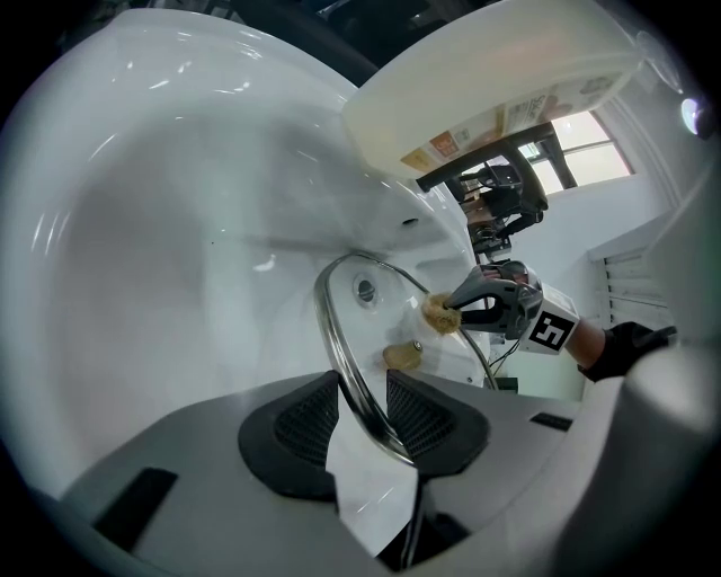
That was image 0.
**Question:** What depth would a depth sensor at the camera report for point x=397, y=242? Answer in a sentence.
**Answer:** Point x=397, y=242 sits 24.7cm from the camera.

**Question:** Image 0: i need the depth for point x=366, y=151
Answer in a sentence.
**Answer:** From the lens, point x=366, y=151 is about 10.3cm away.

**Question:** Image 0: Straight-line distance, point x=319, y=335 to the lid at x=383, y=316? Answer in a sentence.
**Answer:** From point x=319, y=335 to the lid at x=383, y=316 it is 12.2cm.

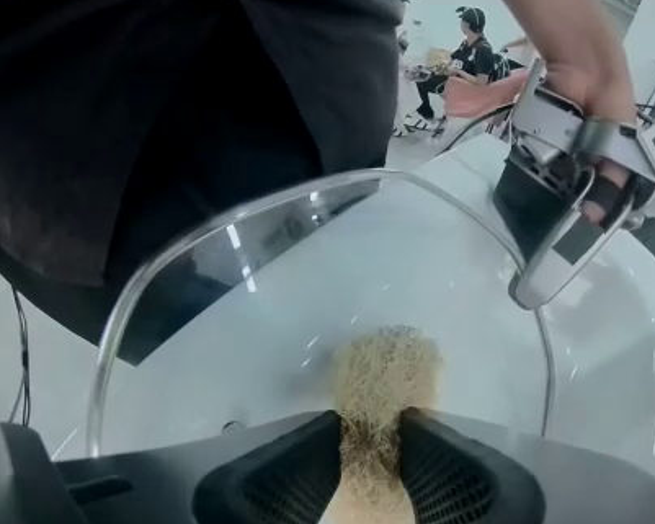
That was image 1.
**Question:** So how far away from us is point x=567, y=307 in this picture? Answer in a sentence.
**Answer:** Point x=567, y=307 appears at a camera distance of 20.1cm.

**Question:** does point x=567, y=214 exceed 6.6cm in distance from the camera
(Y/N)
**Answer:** Y.

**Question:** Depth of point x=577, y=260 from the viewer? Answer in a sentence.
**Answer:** Relative to the camera, point x=577, y=260 sits at a depth of 10.4cm.

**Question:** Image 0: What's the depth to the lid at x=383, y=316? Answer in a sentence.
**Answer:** Looking through the camera, the lid at x=383, y=316 is about 27.4cm away.

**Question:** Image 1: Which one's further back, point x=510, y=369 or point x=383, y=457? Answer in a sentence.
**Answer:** Between point x=510, y=369 and point x=383, y=457, the object deeper in the scene is point x=510, y=369.

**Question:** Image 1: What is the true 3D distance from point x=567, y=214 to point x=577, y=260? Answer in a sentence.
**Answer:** Point x=567, y=214 and point x=577, y=260 sit about 3.0cm from each other.

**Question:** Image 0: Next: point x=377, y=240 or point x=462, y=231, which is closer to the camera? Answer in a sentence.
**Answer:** From the camera's viewpoint, the closer of point x=377, y=240 and point x=462, y=231 is point x=377, y=240.

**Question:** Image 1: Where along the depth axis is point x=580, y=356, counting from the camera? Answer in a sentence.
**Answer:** The distance between the camera and point x=580, y=356 comes out to 18.3cm.

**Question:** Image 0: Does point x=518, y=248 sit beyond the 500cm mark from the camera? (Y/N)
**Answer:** N.

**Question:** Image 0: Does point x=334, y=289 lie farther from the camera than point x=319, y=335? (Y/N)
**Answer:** Y.

